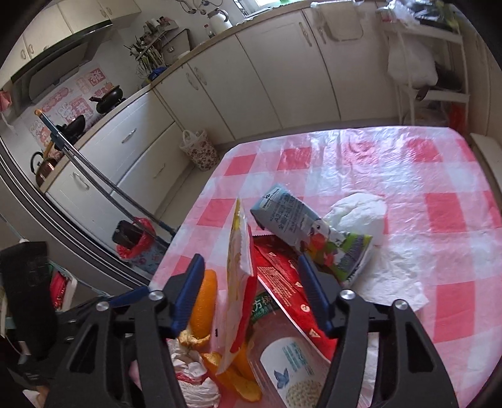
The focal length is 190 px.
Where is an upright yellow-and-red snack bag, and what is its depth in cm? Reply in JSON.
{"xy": [239, 282], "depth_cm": 10.3}
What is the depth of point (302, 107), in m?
0.969
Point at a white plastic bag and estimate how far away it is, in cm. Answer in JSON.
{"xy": [360, 210], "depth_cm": 16.7}
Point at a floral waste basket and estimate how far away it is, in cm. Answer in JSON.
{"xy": [200, 150], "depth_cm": 128.2}
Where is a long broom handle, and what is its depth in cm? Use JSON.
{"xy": [102, 192], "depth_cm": 56.3}
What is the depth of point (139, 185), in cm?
108.9
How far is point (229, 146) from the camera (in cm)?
140.1
